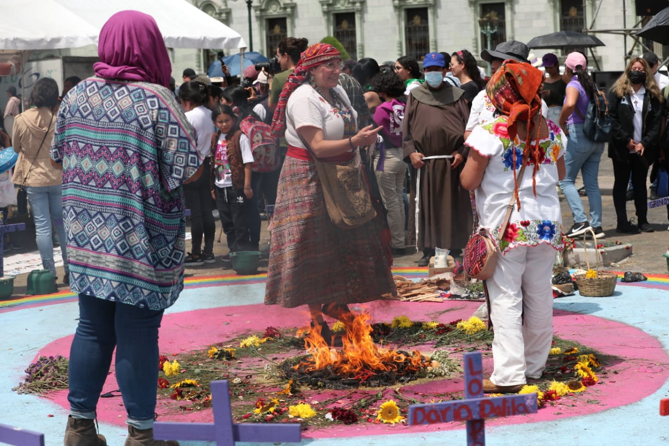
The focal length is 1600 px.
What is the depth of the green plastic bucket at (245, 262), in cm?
1658.8
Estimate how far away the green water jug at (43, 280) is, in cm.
1568.5
